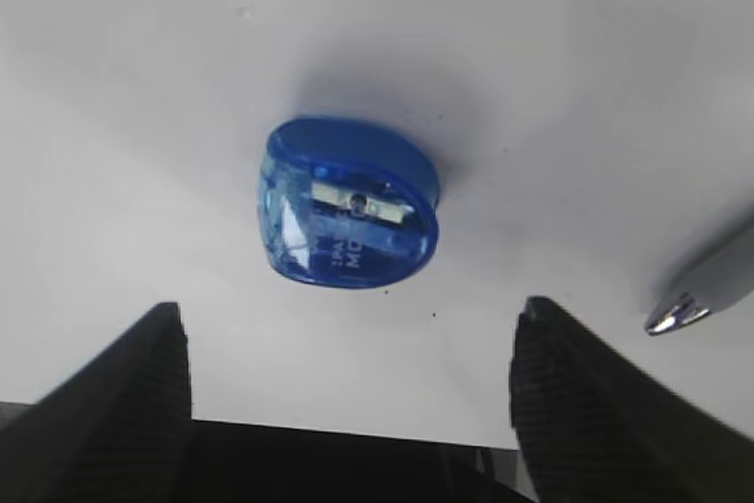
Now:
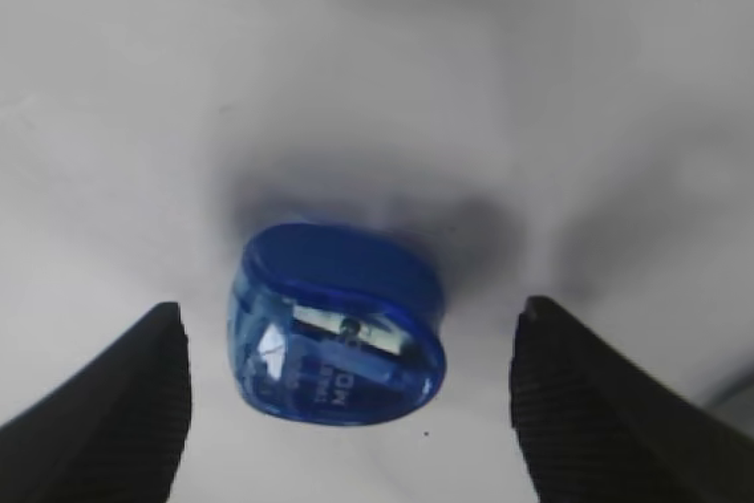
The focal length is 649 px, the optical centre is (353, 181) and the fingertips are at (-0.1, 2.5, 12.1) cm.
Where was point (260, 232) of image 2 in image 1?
[284, 123]
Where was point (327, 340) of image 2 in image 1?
[339, 214]
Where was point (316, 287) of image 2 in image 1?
[329, 162]
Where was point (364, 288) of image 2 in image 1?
[370, 163]
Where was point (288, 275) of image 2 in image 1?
[305, 151]
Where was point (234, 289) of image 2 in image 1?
[262, 173]
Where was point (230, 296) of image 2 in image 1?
[259, 182]
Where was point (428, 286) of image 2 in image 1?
[425, 169]
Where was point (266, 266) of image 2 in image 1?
[286, 146]
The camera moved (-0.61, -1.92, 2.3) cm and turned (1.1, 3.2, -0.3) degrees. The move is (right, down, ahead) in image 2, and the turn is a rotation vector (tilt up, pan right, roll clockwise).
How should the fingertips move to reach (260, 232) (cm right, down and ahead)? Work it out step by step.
Same point in image 1: (284, 123)
Lens distortion: small
Without the rotation = (284, 123) rotated by (-1.1, -3.2, 0.3) degrees = (247, 135)
Shift in y = 135 - 232 = -97 px
Pixels from centre = 135 - 181 = -46 px
Depth = (focal length × move down - pixels from centre × move ahead) / shift = (649 × (-1.92) - (-46) × 2.3) / (-97) = (-1246.08 - (-105.8)) / (-97) = -1140.28 / (-97) = 11.8 cm
Right of the camera = (x - centre x) × depth / focal length = (260 - 353) × 11.8 / 649 = -1.7 cm
Down from the camera = (y - centre y) × depth / focal length = (232 - 181) × 11.8 / 649 = 0.9 cm
Offset = (right, down, depth) - fingertips = (-1.7, 0.9, 11.8) - (-0.1, 2.5, 12.1) = (-1.6, -1.6, -0.3) cm
Between the fingers? maybe
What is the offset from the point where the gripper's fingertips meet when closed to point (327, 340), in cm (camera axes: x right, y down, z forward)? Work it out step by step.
Same point in image 1: (339, 214)
Lens distortion: small
Without the rotation = (339, 214) rotated by (-1.1, -3.2, 0.3) degrees = (302, 226)
Shift in y = 226 - 340 = -114 px
Pixels from centre = 226 - 181 = 45 px
Depth = (focal length × move down - pixels from centre × move ahead) / shift = (649 × (-1.92) - 45 × 2.3) / (-114) = (-1246.08 - 103.5) / (-114) = -1349.58 / (-114) = 11.8 cm
Right of the camera = (x - centre x) × depth / focal length = (327 - 353) × 11.8 / 649 = -0.5 cm
Down from the camera = (y - centre y) × depth / focal length = (340 - 181) × 11.8 / 649 = 2.9 cm
Offset = (right, down, depth) - fingertips = (-0.5, 2.9, 11.8) - (-0.1, 2.5, 12.1) = (-0.4, 0.4, -0.3) cm
Between the fingers? yes
